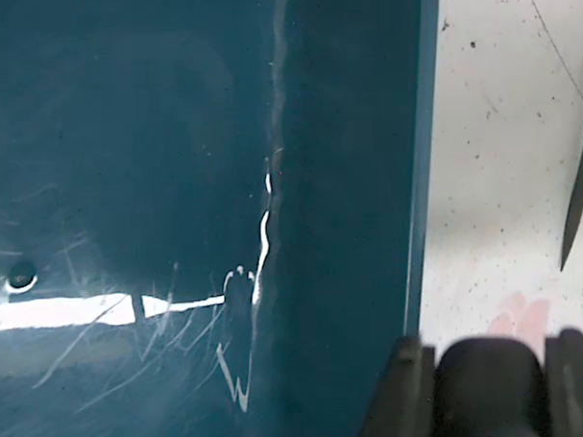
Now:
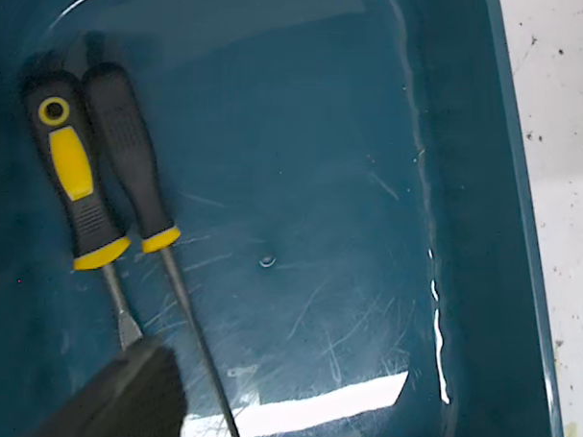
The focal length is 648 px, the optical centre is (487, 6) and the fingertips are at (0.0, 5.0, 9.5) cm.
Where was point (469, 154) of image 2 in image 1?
[347, 166]
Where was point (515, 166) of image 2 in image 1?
[412, 199]
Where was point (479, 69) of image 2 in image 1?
[390, 68]
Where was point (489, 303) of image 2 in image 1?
[333, 361]
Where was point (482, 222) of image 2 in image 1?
[347, 255]
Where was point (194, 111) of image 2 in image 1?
out of view
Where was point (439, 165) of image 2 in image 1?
[300, 173]
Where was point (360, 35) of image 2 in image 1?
out of view
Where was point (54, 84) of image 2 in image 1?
out of view
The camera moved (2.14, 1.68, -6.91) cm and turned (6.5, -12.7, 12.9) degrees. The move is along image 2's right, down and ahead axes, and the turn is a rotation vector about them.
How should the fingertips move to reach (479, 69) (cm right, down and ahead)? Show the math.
Match in image 1: (390, 68)
Lens distortion: small
Without the rotation = (390, 68) rotated by (-6.5, 12.7, -12.9) degrees = (558, 147)
Disparity in x = 558 - 479 = 79 px
Pixels from centre = 558 - 487 = 71 px
Depth = (focal length * move right - pixels from centre * move ahead) / disparity = (648 * 2.14 - 71 * (-6.91)) / 79 = (1386.72 - (-490.61)) / 79 = 1877.33 / 79 = 23.8 cm
Right of the camera = (x - centre x) * depth / focal length = (479 - 487) * 23.8 / 648 = -0.3 cm
Down from the camera = (y - centre y) * depth / focal length = (69 - 6) * 23.8 / 648 = 2.3 cm
From the fingertips = (right, down, depth) - fingertips = (-0.3, 2.3, 23.8) - (0.0, 5.0, 9.5) = (-0.3, -2.7, 14.3) cm
Between the fingers? no
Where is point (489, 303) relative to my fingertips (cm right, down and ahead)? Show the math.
Match in image 1: (333, 361)
Lens distortion: small
Without the rotation = (333, 361) rotated by (-6.5, 12.7, -12.9) degrees = (568, 468)
Disparity in y = 468 - 303 = 165 px
Pixels from centre = 468 - 6 = 462 px
Depth = (focal length * move down - pixels from centre * move ahead) / disparity = (648 * 1.68 - 462 * (-6.91)) / 165 = (1088.64 - (-3192.42)) / 165 = 4281.06 / 165 = 25.9 cm
Right of the camera ~ 0.1 cm
Down from the camera ~ 11.1 cm
From the fingertips = (right, down, depth) - fingertips = (0.1, 11.1, 25.9) - (0.0, 5.0, 9.5) = (0.1, 6.1, 16.4) cm
Between the fingers? no
